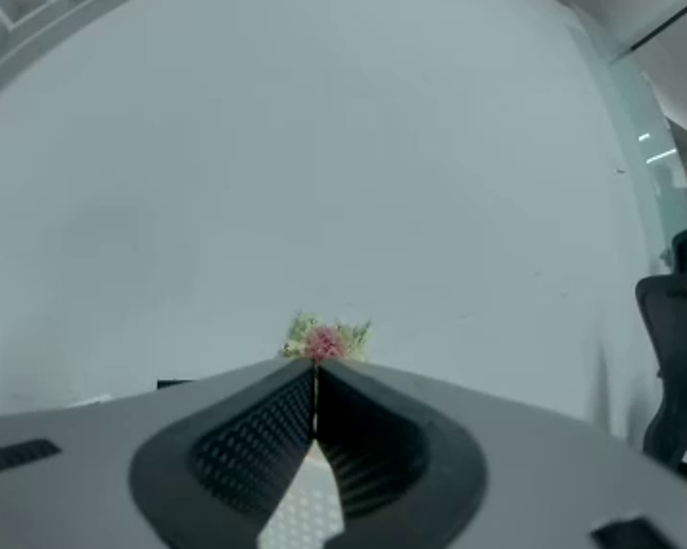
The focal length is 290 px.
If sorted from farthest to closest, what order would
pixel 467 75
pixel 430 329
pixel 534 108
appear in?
pixel 534 108 → pixel 467 75 → pixel 430 329

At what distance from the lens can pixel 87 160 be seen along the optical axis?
42.1 centimetres

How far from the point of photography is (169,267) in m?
0.476

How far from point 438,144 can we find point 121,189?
711mm

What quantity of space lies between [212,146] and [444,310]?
59.7 centimetres

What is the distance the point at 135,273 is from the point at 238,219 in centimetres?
21.9

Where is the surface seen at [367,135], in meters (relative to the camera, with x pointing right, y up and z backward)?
(0.058, 0.306, -0.594)

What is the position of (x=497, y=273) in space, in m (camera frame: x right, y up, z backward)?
(0.379, -0.008, -0.683)

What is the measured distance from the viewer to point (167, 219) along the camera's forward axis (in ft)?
1.556

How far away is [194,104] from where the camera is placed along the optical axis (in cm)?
48.4

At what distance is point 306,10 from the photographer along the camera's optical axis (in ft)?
1.827

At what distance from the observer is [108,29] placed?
0.409 meters

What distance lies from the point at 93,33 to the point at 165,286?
66.7cm

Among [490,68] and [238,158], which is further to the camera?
[490,68]

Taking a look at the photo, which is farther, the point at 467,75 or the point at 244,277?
the point at 467,75

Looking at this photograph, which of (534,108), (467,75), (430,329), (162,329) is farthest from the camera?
(534,108)

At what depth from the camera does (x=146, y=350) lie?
0.463 metres

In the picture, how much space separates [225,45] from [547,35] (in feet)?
4.451

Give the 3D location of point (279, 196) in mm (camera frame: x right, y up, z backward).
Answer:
(-124, 149, -536)

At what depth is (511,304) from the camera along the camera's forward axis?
692 millimetres

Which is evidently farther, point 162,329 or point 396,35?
point 396,35

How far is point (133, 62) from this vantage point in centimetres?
43.7

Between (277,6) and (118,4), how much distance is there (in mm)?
439
